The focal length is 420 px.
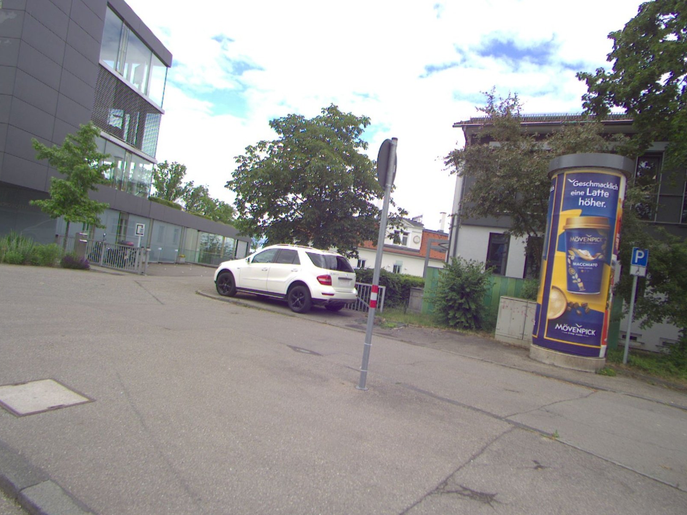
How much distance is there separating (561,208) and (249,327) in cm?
676

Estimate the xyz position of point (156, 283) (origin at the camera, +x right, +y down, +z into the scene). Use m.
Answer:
(-6.71, 0.91, 15.66)

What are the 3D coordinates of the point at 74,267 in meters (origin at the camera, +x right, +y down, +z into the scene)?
(-9.97, 0.36, 16.38)

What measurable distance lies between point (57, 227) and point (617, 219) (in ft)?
74.0

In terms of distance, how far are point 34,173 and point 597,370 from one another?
21.6 metres

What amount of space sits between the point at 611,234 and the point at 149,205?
27102mm

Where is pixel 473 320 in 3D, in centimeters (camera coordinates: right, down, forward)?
(386, 180, 1232)

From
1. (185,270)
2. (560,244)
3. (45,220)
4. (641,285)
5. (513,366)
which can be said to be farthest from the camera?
(185,270)

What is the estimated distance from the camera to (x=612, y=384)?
22.9ft

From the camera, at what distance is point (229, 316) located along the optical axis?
974 cm

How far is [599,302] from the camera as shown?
804 centimetres

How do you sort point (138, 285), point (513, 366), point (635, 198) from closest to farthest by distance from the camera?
point (513, 366)
point (635, 198)
point (138, 285)

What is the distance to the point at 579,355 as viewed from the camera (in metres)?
8.01

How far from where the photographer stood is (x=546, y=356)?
8.35 meters

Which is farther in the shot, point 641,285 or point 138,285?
point 138,285

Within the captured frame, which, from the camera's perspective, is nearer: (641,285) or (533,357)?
(533,357)

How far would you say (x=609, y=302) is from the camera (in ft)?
26.7

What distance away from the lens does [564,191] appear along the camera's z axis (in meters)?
8.50

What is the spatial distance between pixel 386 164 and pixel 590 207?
5.33 metres

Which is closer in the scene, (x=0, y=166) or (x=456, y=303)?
(x=456, y=303)

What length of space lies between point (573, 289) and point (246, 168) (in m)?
11.9

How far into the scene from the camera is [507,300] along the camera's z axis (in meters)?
11.2

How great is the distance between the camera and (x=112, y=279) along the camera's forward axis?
14.9 m
